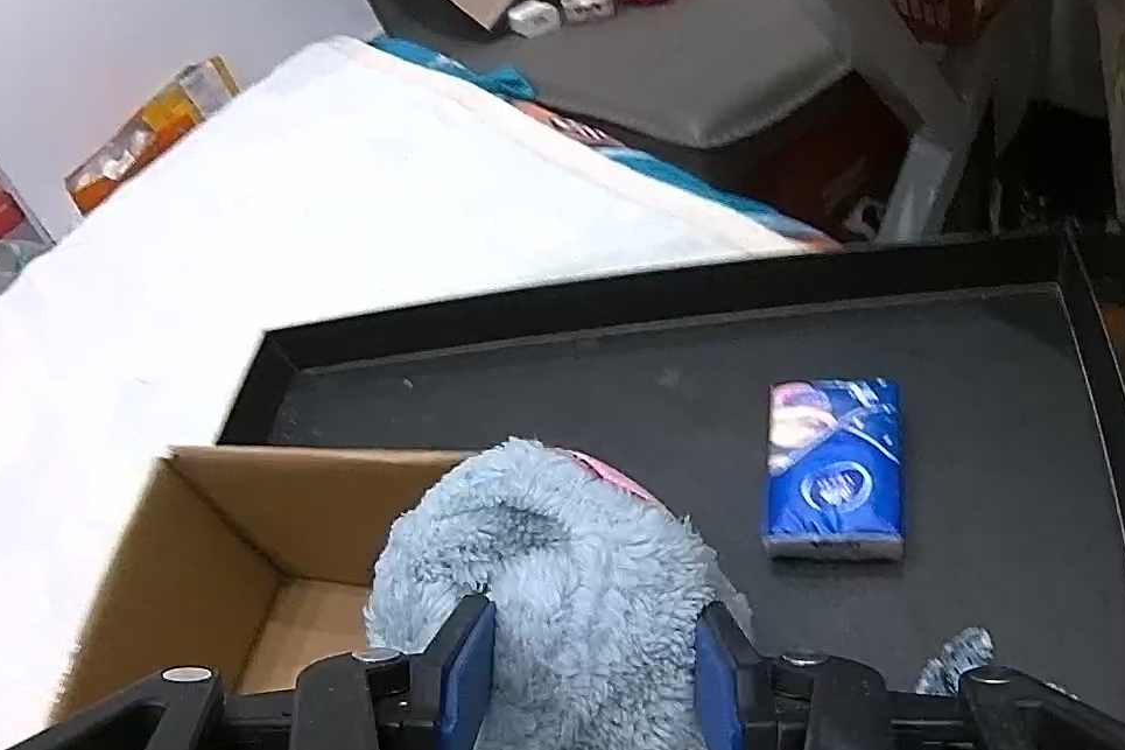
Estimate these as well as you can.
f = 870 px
If the blue tissue pack seen at (x=834, y=435) and the fluffy blue-grey plush seen at (x=600, y=583) were lined up directly in front of the lens without changing how far each is from it, which would be at least partly hidden, the fluffy blue-grey plush seen at (x=600, y=583) or the blue tissue pack seen at (x=834, y=435)?
A. the fluffy blue-grey plush
B. the blue tissue pack
-> B. the blue tissue pack
From the camera's view, is it untrue that the blue tissue pack seen at (x=834, y=435) is not to the left of the fluffy blue-grey plush seen at (x=600, y=583)?
A. yes
B. no
-> B. no
Is the blue tissue pack seen at (x=834, y=435)'s center x pixel coordinate less than the fluffy blue-grey plush seen at (x=600, y=583)'s?
A. no
B. yes
-> A. no
Suppose a radar at the camera lens pinged once. Would the echo off the fluffy blue-grey plush seen at (x=600, y=583) arrive before the echo off the blue tissue pack seen at (x=834, y=435)?
A. no
B. yes
-> B. yes
Taking x to grow rightward, would the offset dx = x_centre - x_object for the black tray seen at (x=1034, y=514) be positive or negative?
A. positive
B. negative
-> B. negative
